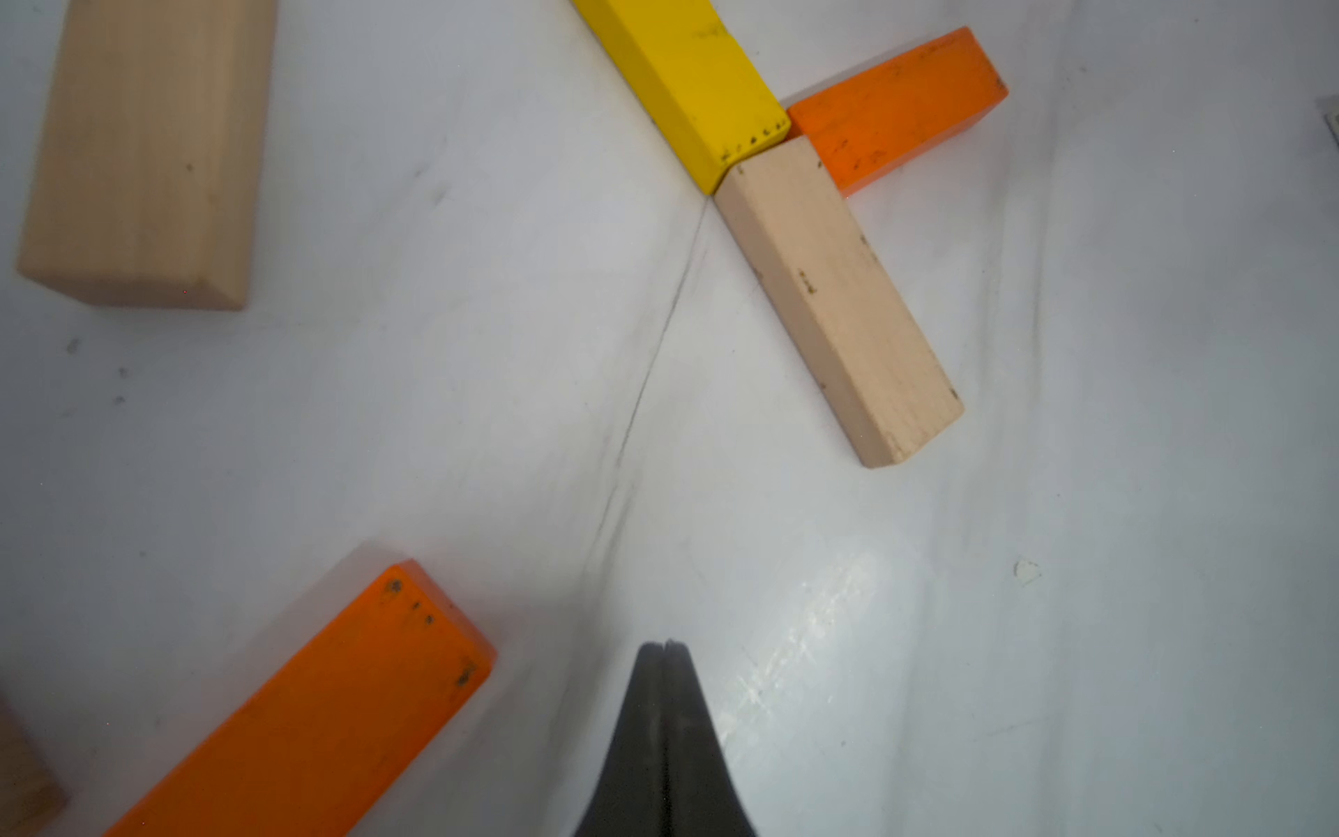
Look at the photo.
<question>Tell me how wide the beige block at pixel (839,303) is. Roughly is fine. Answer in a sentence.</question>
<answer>I'd put it at 32 mm.</answer>
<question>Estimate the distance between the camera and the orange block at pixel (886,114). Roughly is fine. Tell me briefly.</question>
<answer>Roughly 148 mm.</answer>
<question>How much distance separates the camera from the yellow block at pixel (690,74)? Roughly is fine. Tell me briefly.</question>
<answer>Roughly 130 mm.</answer>
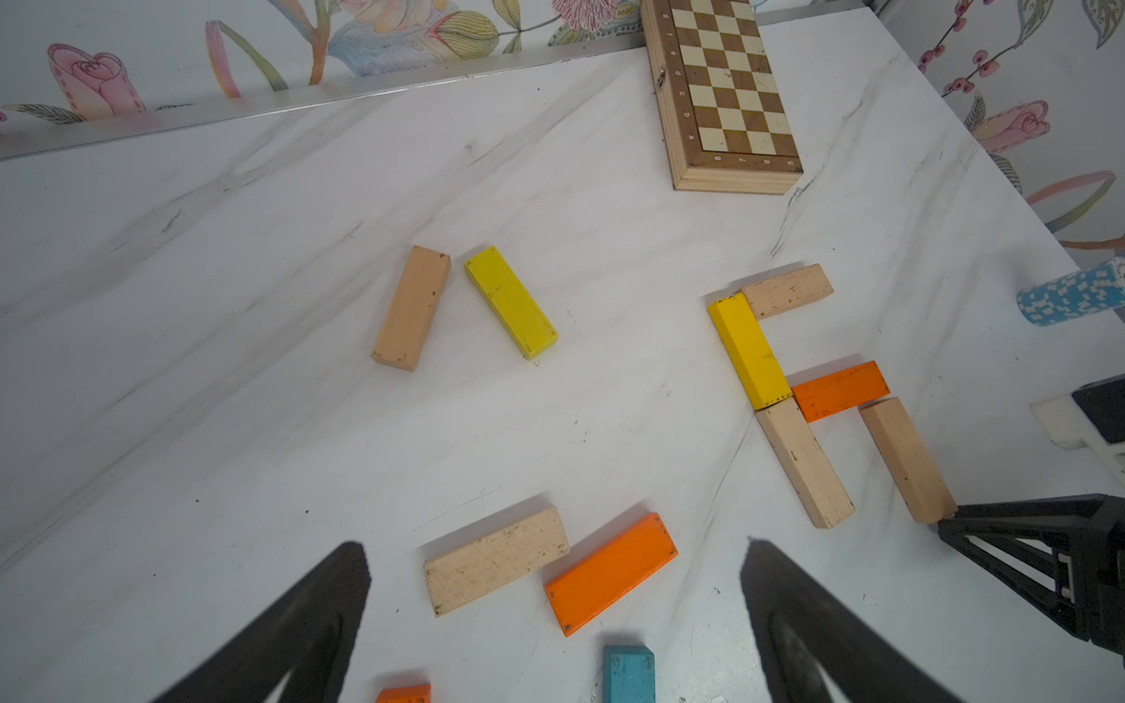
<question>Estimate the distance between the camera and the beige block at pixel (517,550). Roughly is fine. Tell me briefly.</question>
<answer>Roughly 252 mm.</answer>
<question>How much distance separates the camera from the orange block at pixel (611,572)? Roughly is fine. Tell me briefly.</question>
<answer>Roughly 256 mm.</answer>
